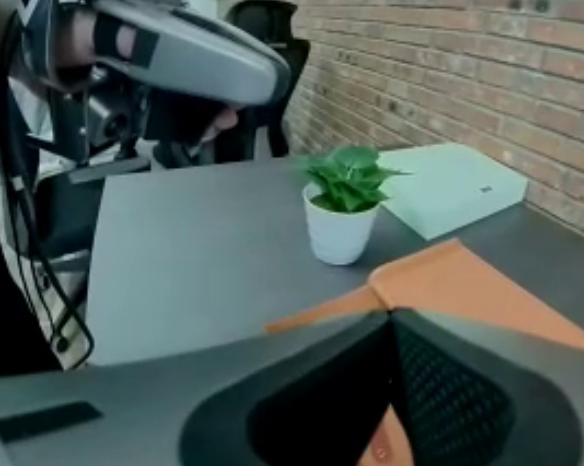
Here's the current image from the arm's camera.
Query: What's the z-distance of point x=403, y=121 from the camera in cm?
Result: That's 97 cm.
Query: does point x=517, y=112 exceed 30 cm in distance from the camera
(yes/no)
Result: Yes
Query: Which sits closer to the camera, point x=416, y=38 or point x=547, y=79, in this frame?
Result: point x=547, y=79
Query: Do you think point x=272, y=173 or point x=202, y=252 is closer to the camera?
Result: point x=202, y=252
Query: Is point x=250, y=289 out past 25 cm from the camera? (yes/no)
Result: Yes
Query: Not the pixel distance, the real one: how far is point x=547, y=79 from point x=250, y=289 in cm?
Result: Somewhere around 70 cm.
